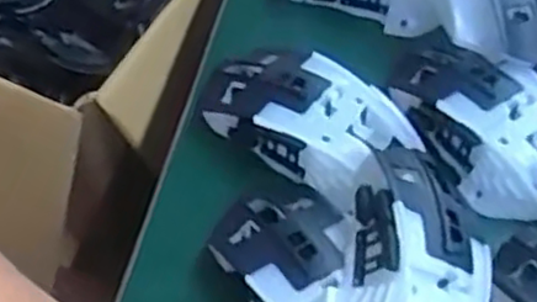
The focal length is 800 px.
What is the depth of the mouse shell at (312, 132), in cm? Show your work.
Edge pixels: (217, 69), (387, 177)
Real size ≈ 9.9 cm
Apparent size = sqrt((387 - 217)^2 + (177 - 69)^2) = 201 px
Distance = focal length * real size / apparent size = 800 * 9.9 / 201 = 39.4 cm
